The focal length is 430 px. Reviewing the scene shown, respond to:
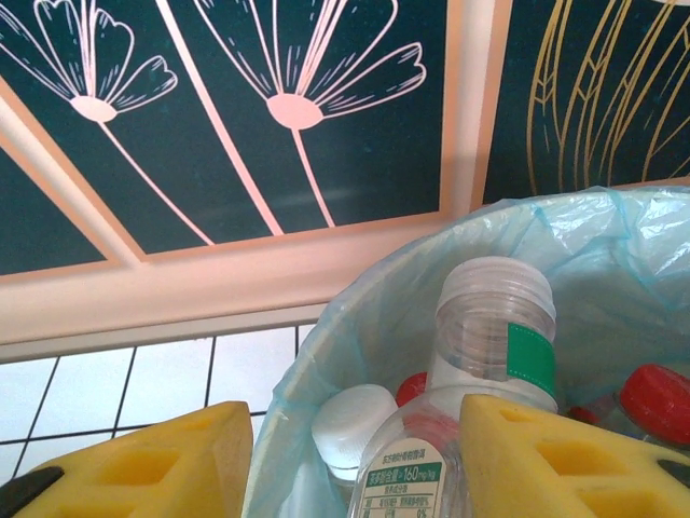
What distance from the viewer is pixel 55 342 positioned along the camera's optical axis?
53.3 cm

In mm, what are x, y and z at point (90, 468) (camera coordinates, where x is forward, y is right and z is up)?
(64, -39, -31)

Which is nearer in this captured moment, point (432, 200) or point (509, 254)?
point (509, 254)

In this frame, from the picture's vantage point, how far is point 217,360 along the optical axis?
1.595 feet

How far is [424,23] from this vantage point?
28.3 centimetres

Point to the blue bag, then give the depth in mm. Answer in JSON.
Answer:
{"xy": [604, 248], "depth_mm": 178}

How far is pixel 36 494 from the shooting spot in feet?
0.190

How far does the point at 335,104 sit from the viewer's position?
1.069ft

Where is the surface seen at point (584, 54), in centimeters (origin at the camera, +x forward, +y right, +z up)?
(30.7, 17.5, 15.2)

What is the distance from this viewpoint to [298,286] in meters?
0.506

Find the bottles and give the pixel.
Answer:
(494, 324)

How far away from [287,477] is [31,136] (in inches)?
13.44

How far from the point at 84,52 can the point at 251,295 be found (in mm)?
298

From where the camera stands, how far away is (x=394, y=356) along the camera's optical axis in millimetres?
195

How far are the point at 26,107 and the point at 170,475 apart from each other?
0.357 m

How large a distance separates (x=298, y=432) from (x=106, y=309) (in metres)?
0.466

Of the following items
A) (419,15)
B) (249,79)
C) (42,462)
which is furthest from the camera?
(42,462)

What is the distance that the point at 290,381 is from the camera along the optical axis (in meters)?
0.139

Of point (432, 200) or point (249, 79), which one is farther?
point (432, 200)
